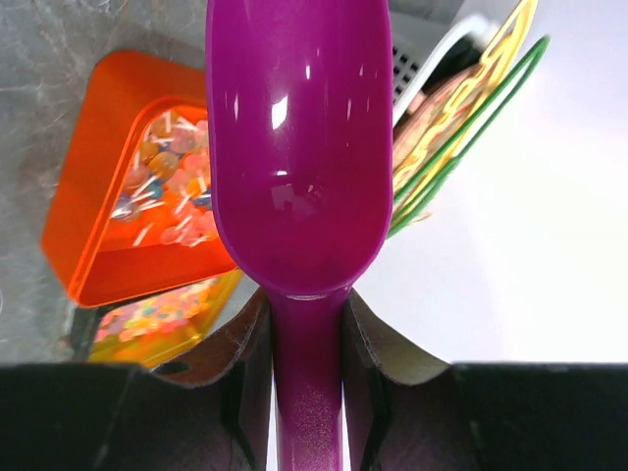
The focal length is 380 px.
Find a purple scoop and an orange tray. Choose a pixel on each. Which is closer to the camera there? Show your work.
Purple scoop: pixel (299, 69), depth ~ 11.5 cm
Orange tray: pixel (135, 85), depth ~ 21.9 cm
Compare the depths: 11.5 < 21.9
Closer: purple scoop
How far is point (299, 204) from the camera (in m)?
0.121
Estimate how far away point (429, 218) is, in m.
0.605
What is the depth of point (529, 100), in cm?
46.7
